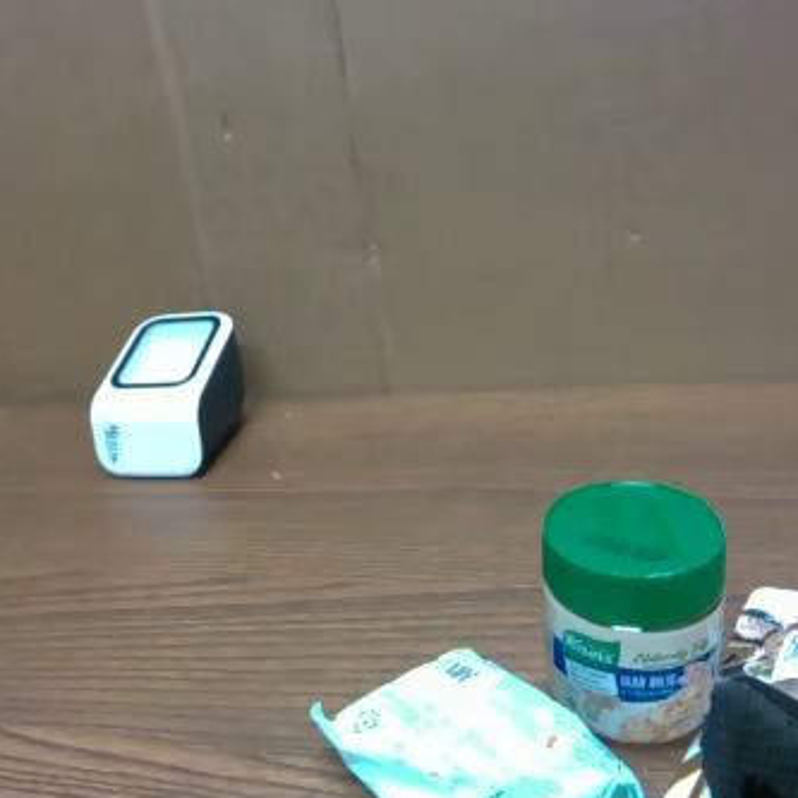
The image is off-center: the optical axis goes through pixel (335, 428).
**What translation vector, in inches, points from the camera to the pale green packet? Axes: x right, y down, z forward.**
2.1, 4.7, 11.0

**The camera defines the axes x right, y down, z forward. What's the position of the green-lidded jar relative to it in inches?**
4.1, 2.5, 10.8

